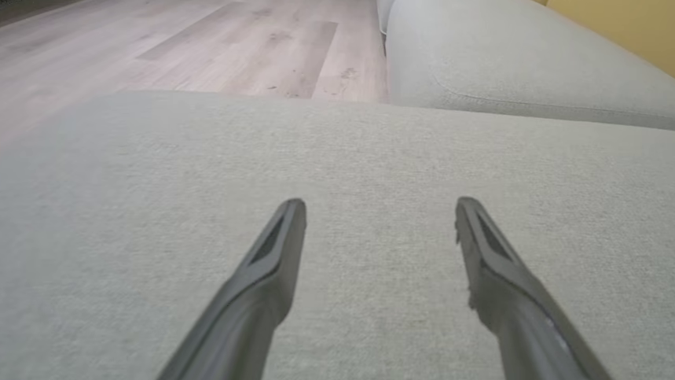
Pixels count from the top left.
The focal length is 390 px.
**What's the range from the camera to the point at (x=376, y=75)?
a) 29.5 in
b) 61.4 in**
b) 61.4 in

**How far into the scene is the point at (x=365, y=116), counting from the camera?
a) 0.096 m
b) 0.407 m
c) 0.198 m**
b) 0.407 m

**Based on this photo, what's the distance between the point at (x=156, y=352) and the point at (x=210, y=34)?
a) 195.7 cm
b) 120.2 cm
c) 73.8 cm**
a) 195.7 cm

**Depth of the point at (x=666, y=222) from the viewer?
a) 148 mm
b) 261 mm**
b) 261 mm

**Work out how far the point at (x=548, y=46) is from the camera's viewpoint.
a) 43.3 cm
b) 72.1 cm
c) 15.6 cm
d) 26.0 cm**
b) 72.1 cm

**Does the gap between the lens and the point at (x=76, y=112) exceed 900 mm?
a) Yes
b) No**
b) No

